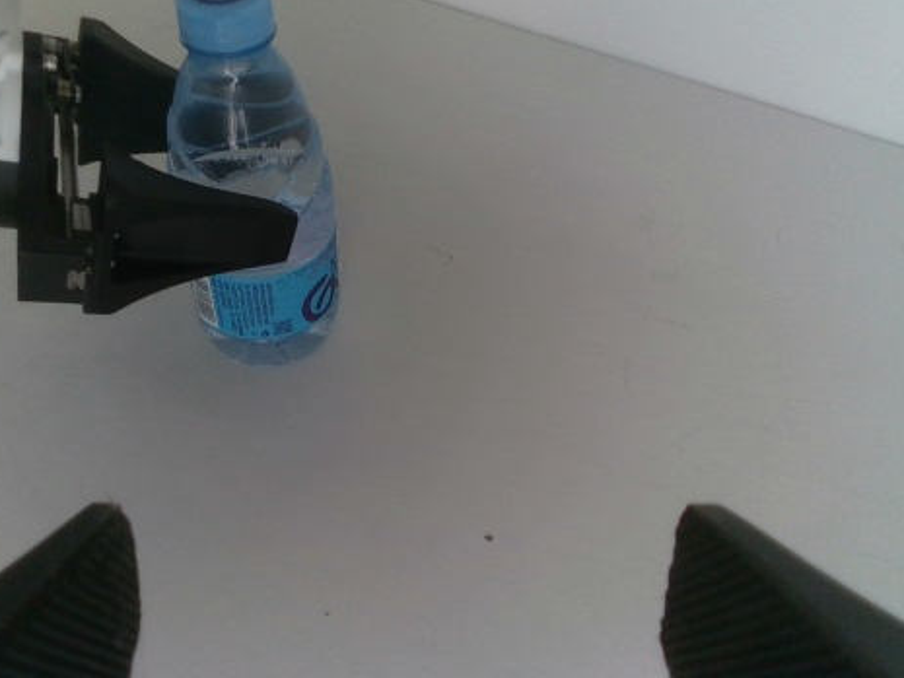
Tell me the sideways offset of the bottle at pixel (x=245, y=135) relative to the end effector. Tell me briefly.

Something like 1.8 inches left.

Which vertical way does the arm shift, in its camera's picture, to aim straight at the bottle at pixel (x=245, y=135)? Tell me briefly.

That's a move up.

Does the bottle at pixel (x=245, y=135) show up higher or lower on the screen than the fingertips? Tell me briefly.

The bottle at pixel (x=245, y=135) is higher in the frame.

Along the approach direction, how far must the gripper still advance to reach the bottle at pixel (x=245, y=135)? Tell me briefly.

The bottle at pixel (x=245, y=135) is 8.2 inches ahead.

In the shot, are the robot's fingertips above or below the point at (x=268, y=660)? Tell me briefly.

In the shot, the robot's fingertips are above the point at (x=268, y=660).

